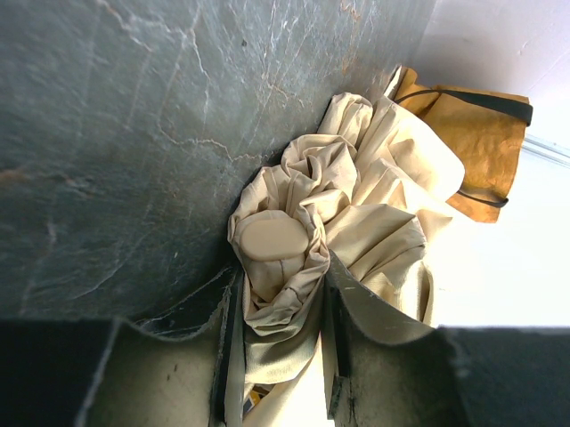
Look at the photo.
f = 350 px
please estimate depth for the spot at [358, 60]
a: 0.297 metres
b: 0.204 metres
b
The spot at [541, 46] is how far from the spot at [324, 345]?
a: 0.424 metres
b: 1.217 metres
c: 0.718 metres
c
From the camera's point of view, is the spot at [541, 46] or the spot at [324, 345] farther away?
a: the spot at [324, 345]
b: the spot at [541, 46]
b
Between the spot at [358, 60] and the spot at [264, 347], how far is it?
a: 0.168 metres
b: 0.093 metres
a
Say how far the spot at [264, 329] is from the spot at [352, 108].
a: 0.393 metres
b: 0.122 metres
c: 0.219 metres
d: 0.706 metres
b
